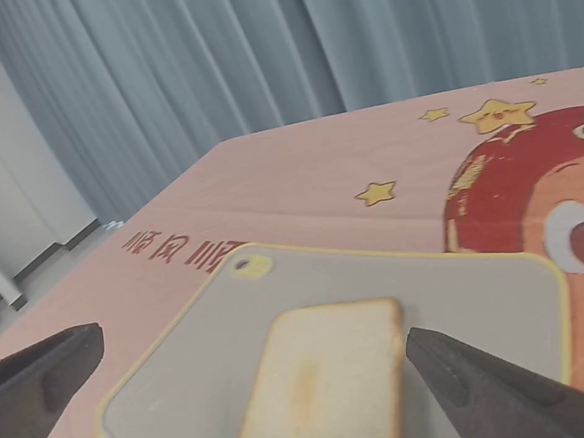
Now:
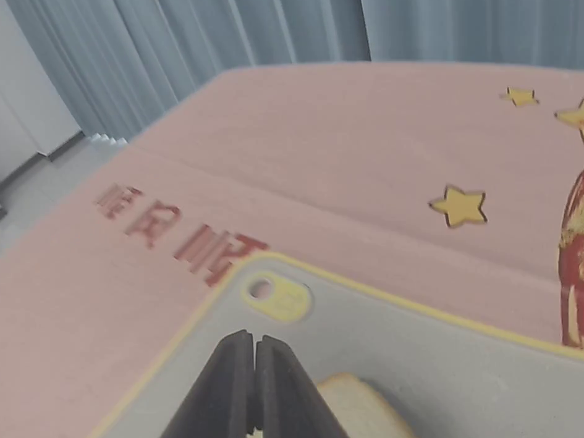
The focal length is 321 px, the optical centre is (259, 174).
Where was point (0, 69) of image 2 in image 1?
[16, 162]
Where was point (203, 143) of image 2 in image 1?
[204, 193]
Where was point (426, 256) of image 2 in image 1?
[351, 225]
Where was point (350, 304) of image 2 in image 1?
[298, 260]
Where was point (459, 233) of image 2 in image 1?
[375, 208]
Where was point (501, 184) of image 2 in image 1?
[408, 173]
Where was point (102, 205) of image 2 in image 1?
[129, 247]
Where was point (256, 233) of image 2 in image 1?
[241, 237]
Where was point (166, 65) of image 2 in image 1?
[172, 147]
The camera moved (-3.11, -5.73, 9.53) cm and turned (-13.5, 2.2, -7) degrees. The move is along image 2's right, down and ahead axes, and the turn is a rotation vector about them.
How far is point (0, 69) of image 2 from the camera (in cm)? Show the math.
Match in image 1: (16, 162)
Lens distortion: too large to triangulate
Depth by eye ≈ 242.9 cm
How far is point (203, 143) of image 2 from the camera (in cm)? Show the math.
Match in image 1: (204, 193)
Lens distortion: small
With the camera's turn undone = (204, 193) rotated by (13.5, -2.2, 7) degrees = (193, 109)
Disparity in y = 109 - 143 = -34 px
Pixels from centre = 109 - 174 = -65 px
Depth = (focal length · move down - pixels from centre · move ahead) / disparity = (321 · (-5.73) - (-65) · 9.53) / (-34) = (-1839.33 - (-619.45)) / (-34) = -1219.88 / (-34) = 35.9 cm
